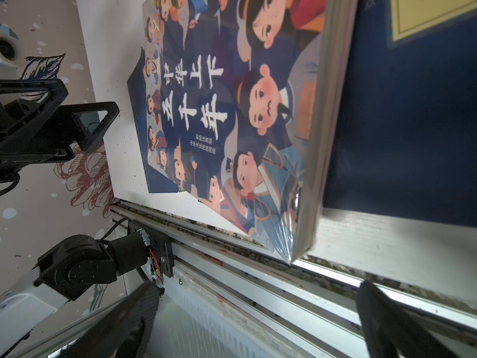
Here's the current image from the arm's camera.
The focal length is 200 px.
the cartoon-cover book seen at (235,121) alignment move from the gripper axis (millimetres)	left by 13; up by 56
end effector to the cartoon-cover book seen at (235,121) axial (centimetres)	7.5
